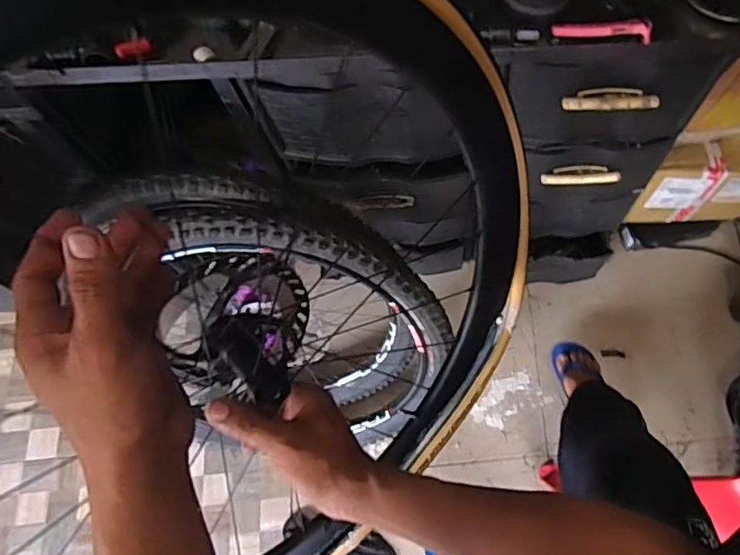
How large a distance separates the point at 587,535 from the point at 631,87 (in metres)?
0.643

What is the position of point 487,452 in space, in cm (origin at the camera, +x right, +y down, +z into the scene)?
(28.9, 41.3, 134.8)

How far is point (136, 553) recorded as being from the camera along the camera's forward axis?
1.079 ft

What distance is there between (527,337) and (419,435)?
78.6 centimetres

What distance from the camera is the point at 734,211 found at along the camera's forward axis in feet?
4.211

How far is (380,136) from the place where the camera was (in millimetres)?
891

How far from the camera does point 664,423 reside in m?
1.309

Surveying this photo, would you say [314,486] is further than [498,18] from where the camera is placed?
No

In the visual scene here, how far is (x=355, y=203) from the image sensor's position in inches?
39.89

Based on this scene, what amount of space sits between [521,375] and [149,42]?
1.051 meters

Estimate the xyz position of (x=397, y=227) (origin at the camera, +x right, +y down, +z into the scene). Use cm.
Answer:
(7.2, -11.1, 125.5)

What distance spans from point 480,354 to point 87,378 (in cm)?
46.1

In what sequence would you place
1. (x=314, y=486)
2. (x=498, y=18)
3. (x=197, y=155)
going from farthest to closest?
(x=197, y=155) → (x=498, y=18) → (x=314, y=486)

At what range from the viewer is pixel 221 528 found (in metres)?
1.373

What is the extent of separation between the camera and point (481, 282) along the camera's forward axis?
2.138ft

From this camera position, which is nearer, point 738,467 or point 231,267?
point 231,267

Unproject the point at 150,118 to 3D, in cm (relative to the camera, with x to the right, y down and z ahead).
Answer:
(-37.6, -28.8, 111.6)

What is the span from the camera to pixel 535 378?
1386 millimetres

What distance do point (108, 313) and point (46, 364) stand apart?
46 mm

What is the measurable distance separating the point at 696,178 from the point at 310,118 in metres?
0.766

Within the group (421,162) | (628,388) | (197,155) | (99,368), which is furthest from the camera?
(628,388)

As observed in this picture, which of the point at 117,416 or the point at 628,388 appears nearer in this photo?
the point at 117,416

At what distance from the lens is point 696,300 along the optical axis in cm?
139.4
